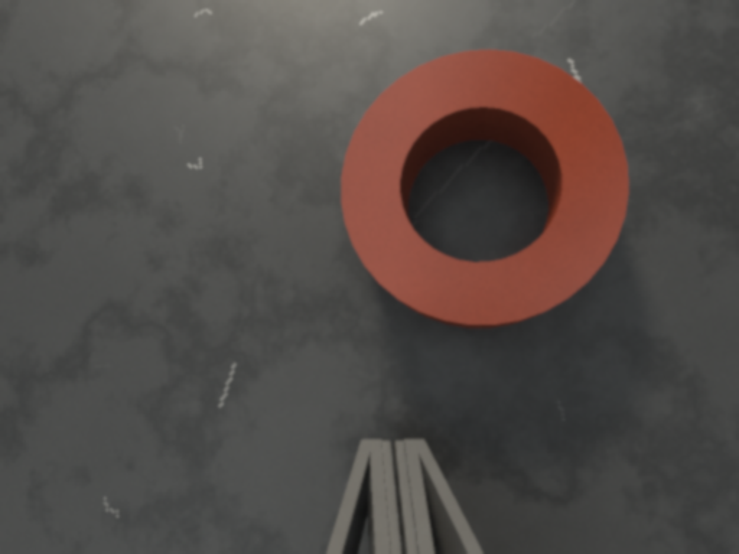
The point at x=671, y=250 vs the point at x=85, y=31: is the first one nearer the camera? yes
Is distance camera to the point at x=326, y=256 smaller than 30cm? yes
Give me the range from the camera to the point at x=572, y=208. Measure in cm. 11.4
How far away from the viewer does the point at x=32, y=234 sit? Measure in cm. 15.3
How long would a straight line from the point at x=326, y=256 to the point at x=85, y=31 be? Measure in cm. 9.2
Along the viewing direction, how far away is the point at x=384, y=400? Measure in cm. 13.4
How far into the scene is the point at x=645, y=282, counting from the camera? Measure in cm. 12.8
